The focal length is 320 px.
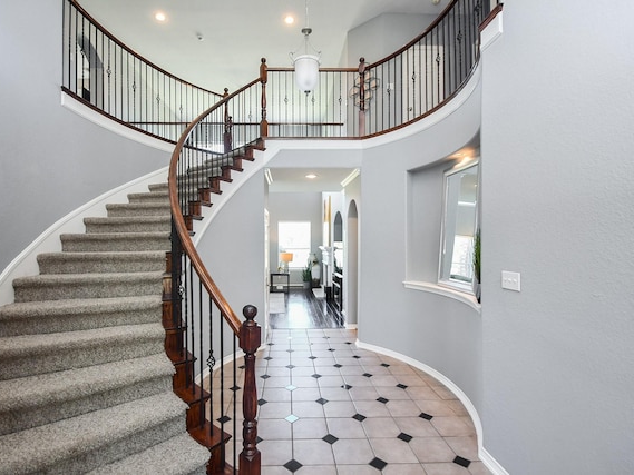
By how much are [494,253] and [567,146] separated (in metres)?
0.78

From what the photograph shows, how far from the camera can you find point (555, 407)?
5.60ft

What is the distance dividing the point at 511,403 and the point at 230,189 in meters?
3.41

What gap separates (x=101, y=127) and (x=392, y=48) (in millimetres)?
4710

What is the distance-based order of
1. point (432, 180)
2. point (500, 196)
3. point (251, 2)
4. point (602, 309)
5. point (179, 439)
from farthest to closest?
point (251, 2) → point (432, 180) → point (500, 196) → point (179, 439) → point (602, 309)

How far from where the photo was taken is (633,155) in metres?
1.35

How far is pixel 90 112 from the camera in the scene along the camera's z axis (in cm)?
331

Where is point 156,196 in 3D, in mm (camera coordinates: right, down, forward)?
(-1915, -491, 3737)

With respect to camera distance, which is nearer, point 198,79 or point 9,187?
point 9,187

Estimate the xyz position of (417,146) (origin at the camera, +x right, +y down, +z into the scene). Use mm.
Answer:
(1149, -1056, 3755)

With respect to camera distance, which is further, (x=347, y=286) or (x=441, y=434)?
(x=347, y=286)

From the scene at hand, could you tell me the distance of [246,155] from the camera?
4.14 metres

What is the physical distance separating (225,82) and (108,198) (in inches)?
206

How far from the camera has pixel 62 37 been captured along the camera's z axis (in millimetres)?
2949

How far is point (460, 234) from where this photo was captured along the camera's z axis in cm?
355

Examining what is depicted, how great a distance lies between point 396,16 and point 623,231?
5643 mm

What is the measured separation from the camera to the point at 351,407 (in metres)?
2.97

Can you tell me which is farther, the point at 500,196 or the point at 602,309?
the point at 500,196

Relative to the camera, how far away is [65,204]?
2911 millimetres

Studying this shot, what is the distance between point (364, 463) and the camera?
7.34ft

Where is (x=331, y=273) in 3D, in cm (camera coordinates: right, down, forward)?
(36, 92, 830)

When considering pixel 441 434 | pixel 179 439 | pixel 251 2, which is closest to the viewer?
pixel 179 439

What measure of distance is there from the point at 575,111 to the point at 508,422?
1809mm
